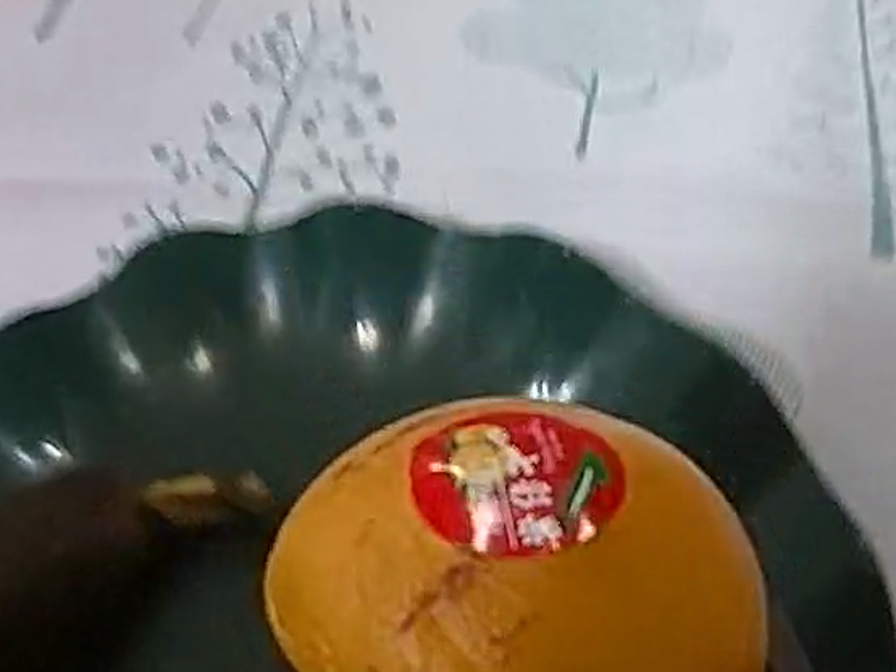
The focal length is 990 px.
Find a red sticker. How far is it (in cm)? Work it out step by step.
Position in the image: (515, 483)
Edges: (410, 483), (625, 483)
Apparent size = 625 − 410 = 215 px
Physical size ≈ 2.2 cm
Depth = focal length × physical size / apparent size = 990 × 2.2 / 215 = 10.1 cm
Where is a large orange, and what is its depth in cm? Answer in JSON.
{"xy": [525, 600], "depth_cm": 9.1}
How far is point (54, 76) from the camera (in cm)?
29.4
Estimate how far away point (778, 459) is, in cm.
17.9
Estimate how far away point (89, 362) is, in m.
0.21
